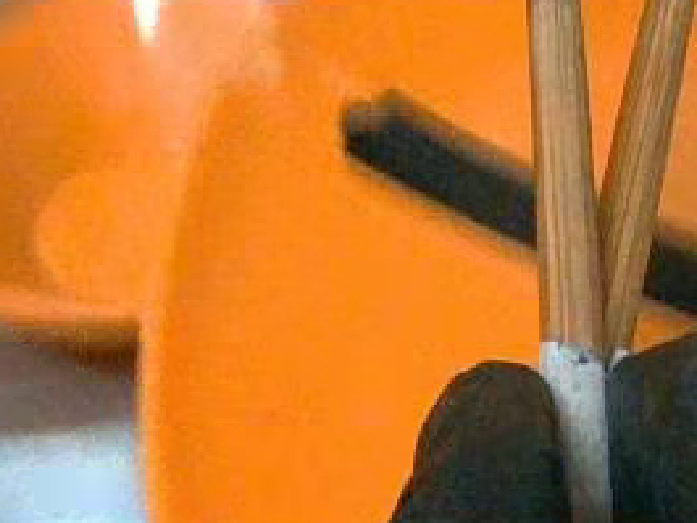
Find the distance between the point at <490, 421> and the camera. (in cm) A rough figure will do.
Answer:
8 cm.
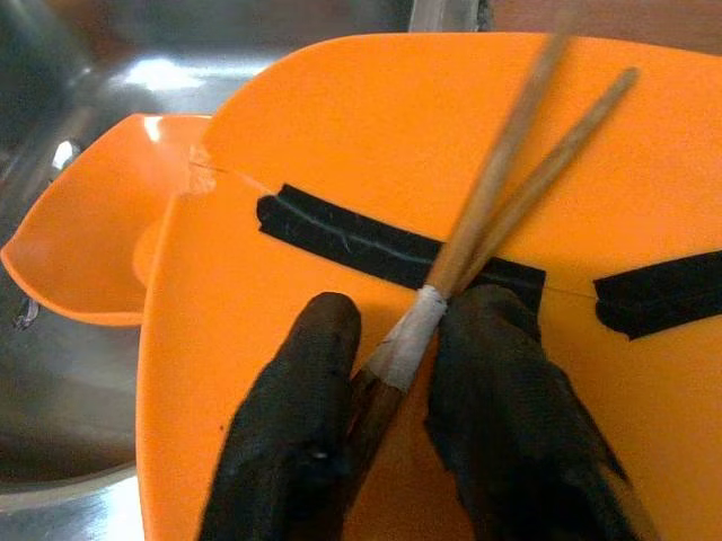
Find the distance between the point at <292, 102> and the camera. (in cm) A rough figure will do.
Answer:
14 cm.
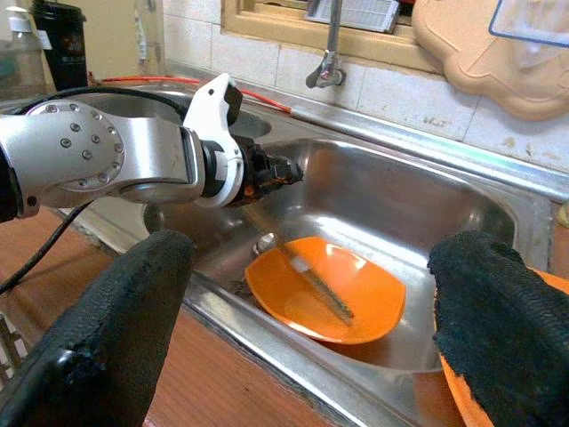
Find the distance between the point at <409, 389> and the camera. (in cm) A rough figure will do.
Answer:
21 cm.
